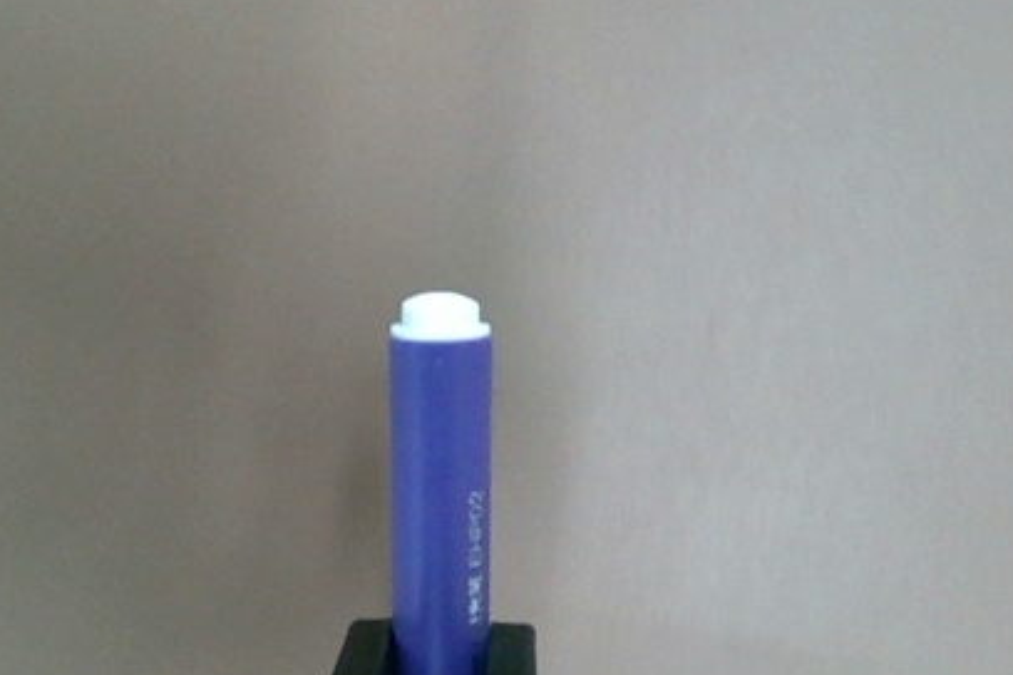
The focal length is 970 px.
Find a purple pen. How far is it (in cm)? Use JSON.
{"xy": [438, 338], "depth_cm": 14.7}
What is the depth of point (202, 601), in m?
0.333
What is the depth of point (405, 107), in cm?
33.5
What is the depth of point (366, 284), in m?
0.334
